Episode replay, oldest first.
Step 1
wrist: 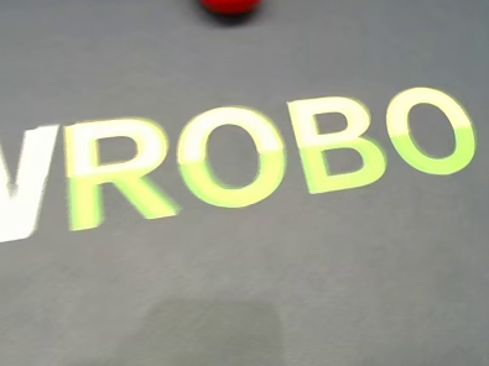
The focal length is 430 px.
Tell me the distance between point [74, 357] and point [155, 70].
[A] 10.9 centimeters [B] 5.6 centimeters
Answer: A
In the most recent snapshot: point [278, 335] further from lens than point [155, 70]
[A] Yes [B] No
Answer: B
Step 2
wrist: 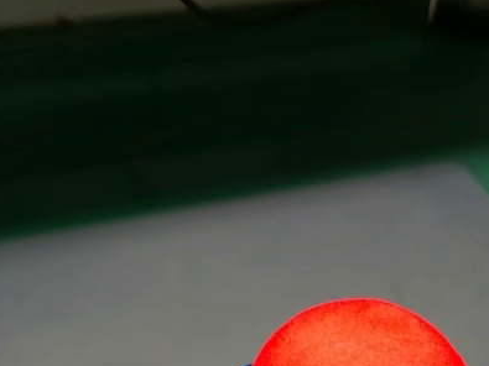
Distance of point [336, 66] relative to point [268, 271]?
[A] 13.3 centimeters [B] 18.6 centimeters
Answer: B
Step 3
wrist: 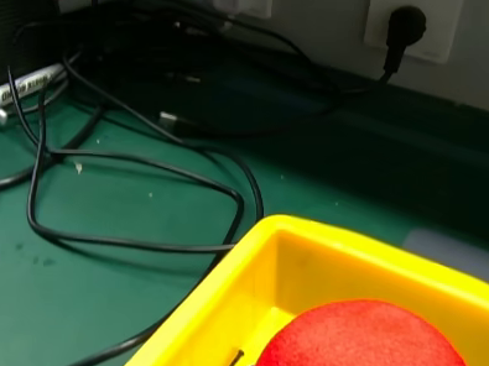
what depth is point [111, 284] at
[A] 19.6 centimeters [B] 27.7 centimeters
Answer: B
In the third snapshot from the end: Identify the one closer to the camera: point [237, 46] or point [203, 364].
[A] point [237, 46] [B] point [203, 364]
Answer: B
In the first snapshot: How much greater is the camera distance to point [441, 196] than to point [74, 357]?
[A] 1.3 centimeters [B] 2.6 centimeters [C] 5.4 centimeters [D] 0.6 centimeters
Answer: B
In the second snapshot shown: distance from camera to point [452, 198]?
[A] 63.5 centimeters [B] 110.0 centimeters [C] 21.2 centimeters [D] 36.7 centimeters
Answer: C
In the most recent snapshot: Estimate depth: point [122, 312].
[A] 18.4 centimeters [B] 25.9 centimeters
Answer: B
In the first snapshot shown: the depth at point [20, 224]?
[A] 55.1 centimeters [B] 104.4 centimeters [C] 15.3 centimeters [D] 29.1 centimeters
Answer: C
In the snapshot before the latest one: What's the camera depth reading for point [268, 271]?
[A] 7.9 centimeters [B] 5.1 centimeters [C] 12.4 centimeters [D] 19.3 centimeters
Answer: D
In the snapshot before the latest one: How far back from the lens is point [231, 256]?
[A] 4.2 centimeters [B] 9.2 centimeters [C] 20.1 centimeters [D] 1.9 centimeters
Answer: C
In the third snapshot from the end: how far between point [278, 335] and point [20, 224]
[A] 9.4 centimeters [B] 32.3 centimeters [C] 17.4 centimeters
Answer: A
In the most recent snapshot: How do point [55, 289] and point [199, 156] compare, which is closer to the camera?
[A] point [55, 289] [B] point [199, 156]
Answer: A
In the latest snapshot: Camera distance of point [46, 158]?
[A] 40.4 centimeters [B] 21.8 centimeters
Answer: A
